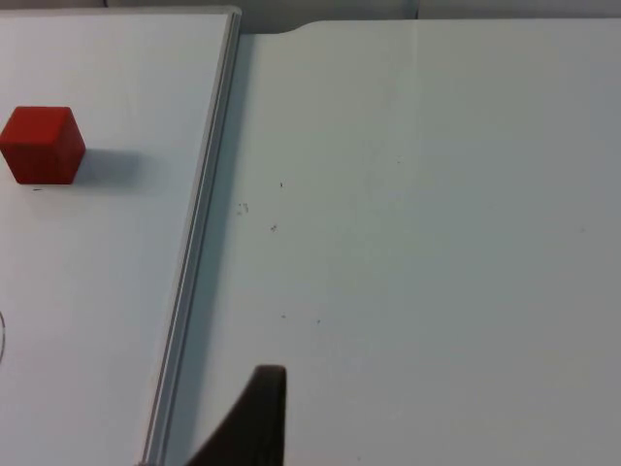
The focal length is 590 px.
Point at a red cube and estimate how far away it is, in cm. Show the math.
Position in the image: (42, 145)
Edge pixels: (42, 107), (42, 183)
Size in pixels = 183 - 107 = 76 px
True size ~ 6.7 cm
Distance from the camera = focal length * true size / size in pixels = 590 * 6.7 / 76 = 52.0 cm
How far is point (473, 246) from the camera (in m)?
0.492
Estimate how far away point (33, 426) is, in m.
0.396
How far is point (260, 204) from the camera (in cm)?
53.1
